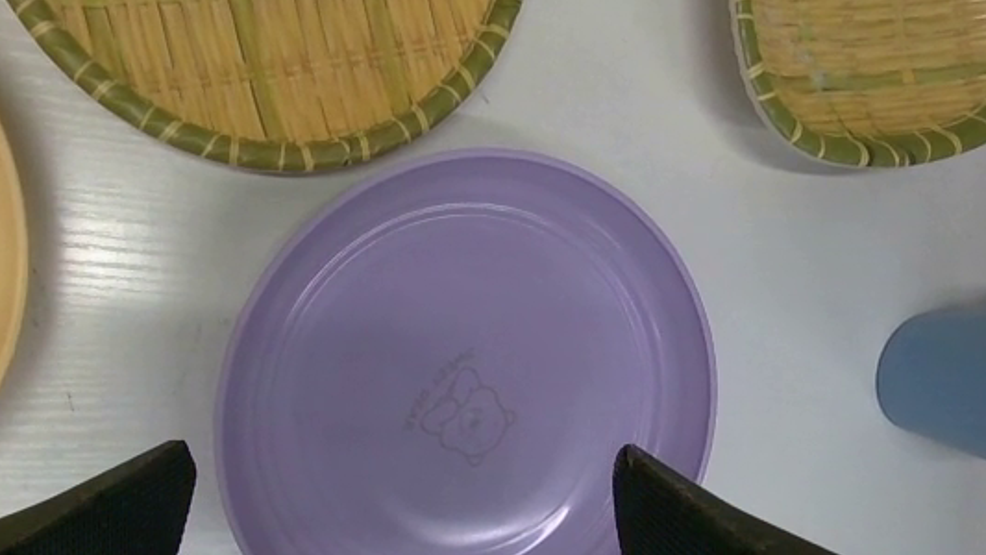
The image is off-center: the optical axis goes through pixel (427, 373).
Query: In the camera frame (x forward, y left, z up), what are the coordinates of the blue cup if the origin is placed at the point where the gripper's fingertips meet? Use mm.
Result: [171, -238, 12]
